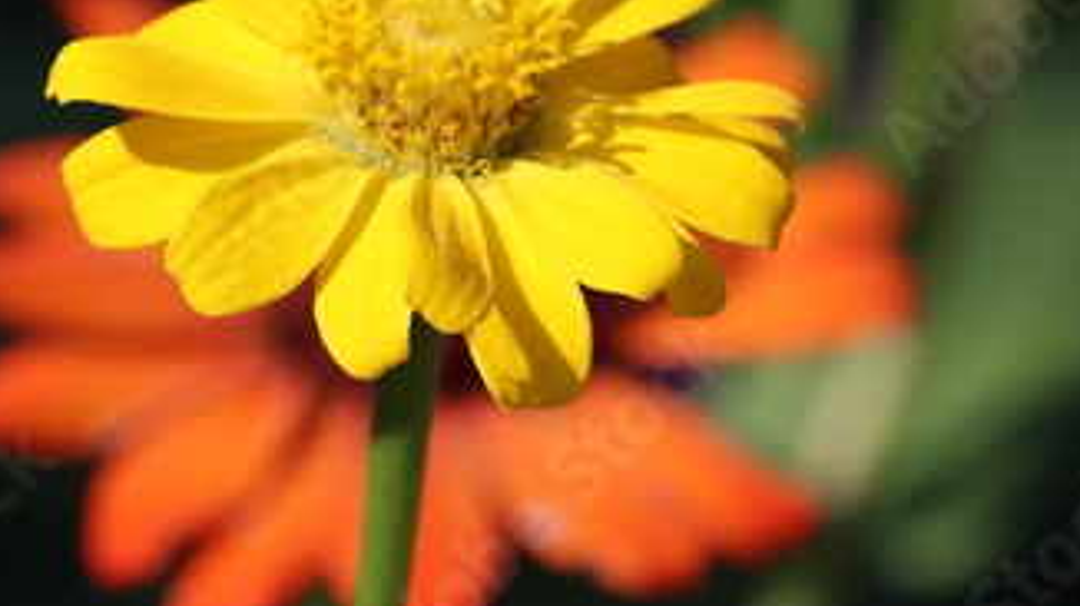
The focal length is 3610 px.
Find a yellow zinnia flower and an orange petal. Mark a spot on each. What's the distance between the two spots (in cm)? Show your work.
Yellow zinnia flower: pixel (429, 134), depth ≈ 27.5 cm
Orange petal: pixel (641, 491), depth ≈ 34.2 cm
Difference in the image plane ≈ 4.0 cm
Depth difference = 34.2 − 27.5 = 6.7 cm
Distance = √(difference in the image plane² + depth difference²) = √(4.0² + 6.7²) = 7.8 cm
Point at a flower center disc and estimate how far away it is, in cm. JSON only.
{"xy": [429, 61], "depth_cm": 27.9}
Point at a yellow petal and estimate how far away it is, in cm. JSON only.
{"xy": [177, 81], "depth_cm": 26.9}
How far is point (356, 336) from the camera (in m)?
0.249
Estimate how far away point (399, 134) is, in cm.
27.5
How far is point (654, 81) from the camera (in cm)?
28.4
